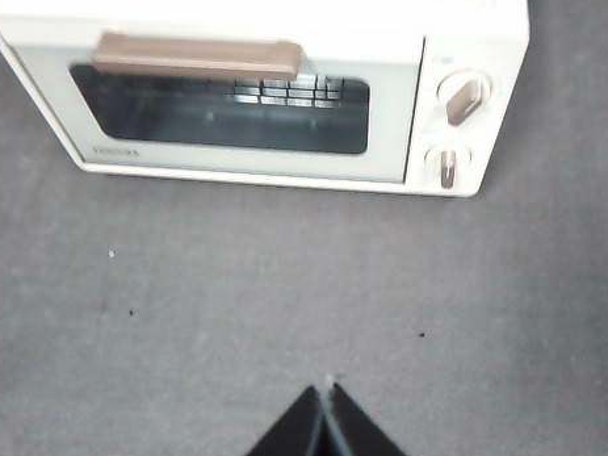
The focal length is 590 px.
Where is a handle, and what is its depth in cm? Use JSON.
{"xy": [121, 53], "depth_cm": 37.9}
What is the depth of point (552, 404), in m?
0.47
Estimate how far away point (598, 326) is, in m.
0.50
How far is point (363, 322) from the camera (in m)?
0.50
